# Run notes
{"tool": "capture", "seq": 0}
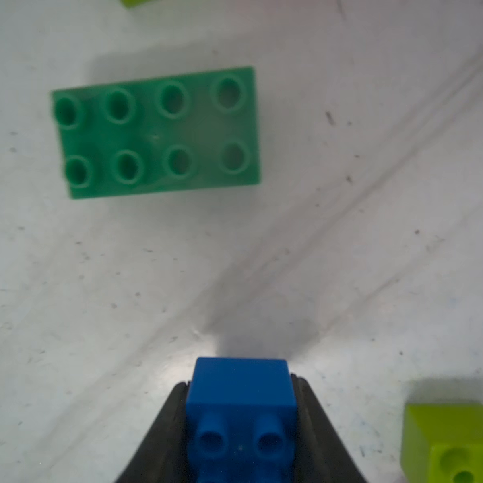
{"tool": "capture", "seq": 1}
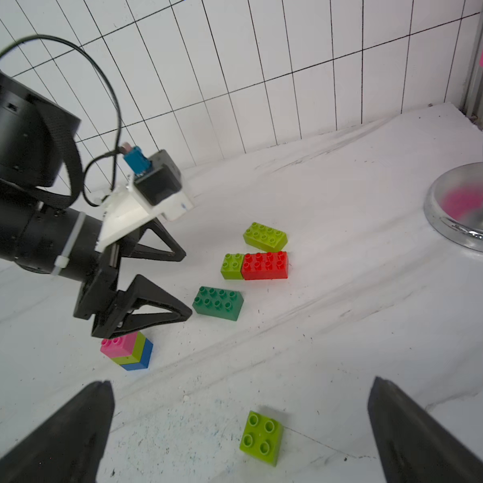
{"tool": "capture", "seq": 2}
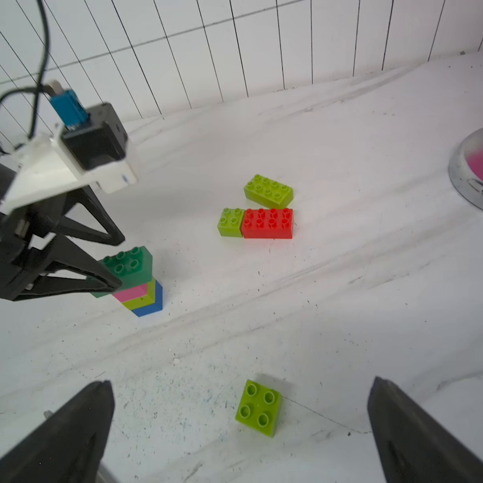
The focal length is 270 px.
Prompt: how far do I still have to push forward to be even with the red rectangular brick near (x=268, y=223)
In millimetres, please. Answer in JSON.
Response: {"value_mm": 251}

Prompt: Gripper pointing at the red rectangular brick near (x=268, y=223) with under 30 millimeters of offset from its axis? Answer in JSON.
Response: {"value": false}

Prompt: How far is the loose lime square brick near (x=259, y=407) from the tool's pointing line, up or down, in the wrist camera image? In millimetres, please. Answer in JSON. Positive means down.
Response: {"down_mm": 132}

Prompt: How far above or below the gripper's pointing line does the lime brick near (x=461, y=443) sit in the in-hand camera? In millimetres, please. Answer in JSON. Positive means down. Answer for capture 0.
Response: {"down_mm": 18}

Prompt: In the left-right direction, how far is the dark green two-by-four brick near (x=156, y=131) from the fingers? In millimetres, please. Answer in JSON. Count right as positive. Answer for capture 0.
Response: {"right_mm": -26}

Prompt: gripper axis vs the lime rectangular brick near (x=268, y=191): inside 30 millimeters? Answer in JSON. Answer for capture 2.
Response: {"value": false}

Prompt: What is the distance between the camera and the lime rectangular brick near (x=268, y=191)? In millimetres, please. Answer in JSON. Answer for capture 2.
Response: {"value_mm": 377}

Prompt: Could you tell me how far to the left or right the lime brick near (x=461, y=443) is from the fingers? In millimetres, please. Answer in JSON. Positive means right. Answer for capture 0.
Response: {"right_mm": 81}

